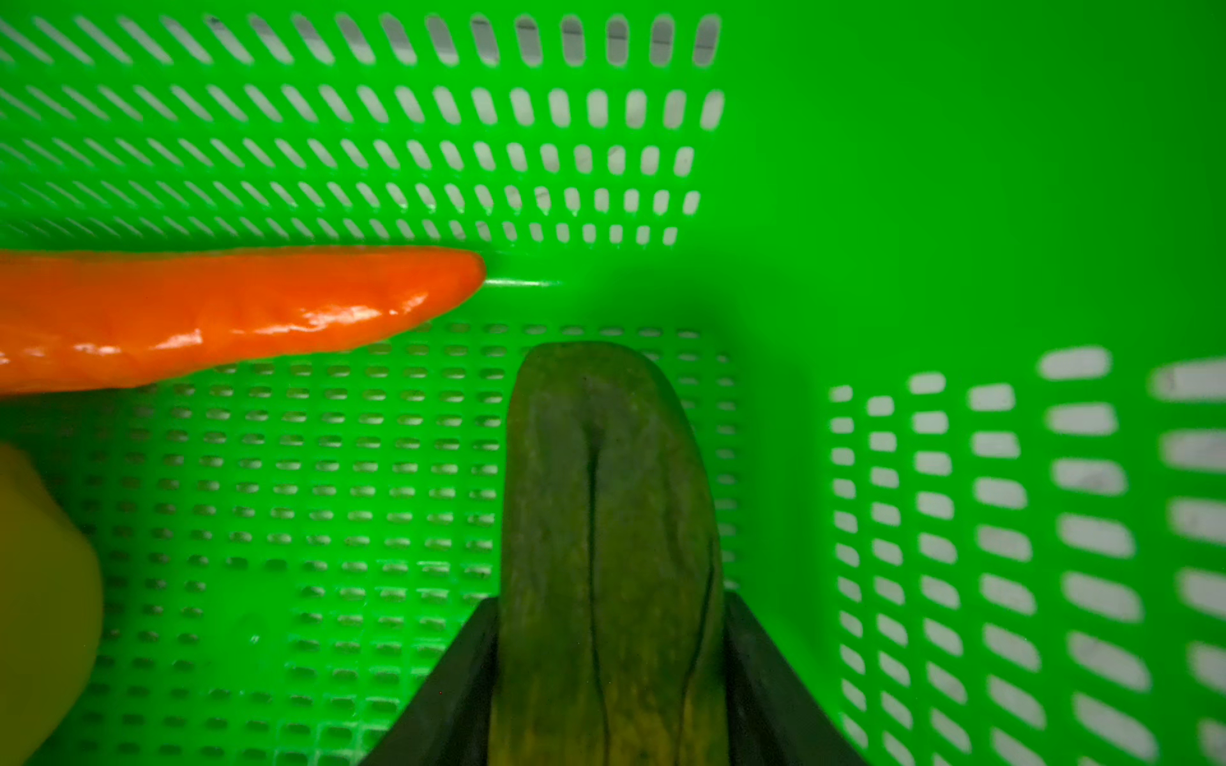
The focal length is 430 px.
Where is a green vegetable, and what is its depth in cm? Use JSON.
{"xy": [610, 602], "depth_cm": 7.4}
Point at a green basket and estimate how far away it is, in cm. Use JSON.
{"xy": [891, 211], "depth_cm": 7.9}
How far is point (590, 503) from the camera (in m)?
0.079
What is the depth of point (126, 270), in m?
0.108
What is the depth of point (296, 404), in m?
0.130
